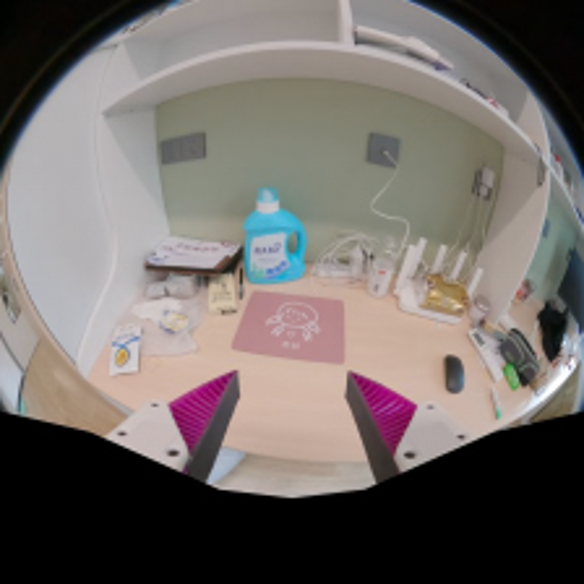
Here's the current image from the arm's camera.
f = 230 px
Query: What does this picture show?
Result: A fisheye view of a light wooden desk with a detergent-style bottle, a mat, a router, a computer mouse and assorted small items, with two gripper fingers in the foreground.
Query: Give the depth of the surface at (118, 366) relative to the camera. Reply in plain English.
Result: From the lens, the surface at (118, 366) is about 40.9 centimeters away.
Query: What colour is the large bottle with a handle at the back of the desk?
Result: Light blue
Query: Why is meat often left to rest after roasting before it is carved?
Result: Resting helps the meat keep its juices when it is cut.
Query: At what distance from the camera does the small dark oval mouse near (452, 374) appear? Reply in plain English.
Result: Looking through the camera, the small dark oval mouse near (452, 374) is about 41.7 centimeters away.
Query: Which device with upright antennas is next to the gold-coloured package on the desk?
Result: A white router is next to the gold-coloured package.
Query: Please give distance of the surface at (139, 181) from the small dark oval mouse near (452, 374). Reply in plain English.
Result: In the real scene, the surface at (139, 181) and the small dark oval mouse near (452, 374) are separated by 100.1 centimeters, point to point.
